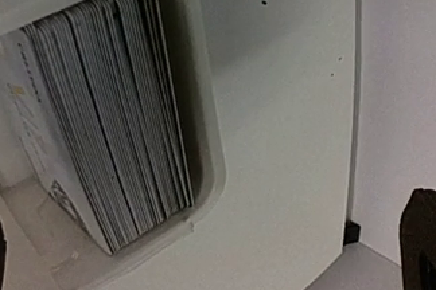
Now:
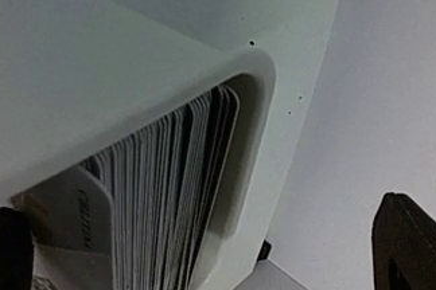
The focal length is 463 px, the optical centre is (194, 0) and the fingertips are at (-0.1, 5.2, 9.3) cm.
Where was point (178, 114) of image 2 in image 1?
[106, 7]
